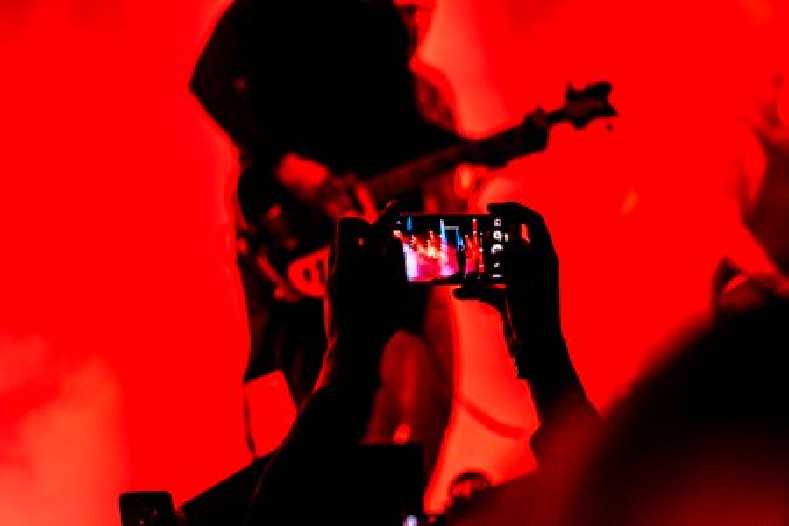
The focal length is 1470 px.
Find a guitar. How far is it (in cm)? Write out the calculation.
Position in the image: (309, 234)
Edge pixels: (256, 262), (611, 86)
Size in pixels = √((611 − 256)² + (262 − 86)²) = 396 px
True size ≈ 96.0 cm
Distance = focal length × true size ÷ size in pixels = 1470 × 96.0 ÷ 396 = 356.4 cm
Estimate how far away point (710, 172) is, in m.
3.817
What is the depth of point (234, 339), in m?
3.532
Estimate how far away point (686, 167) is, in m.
3.825
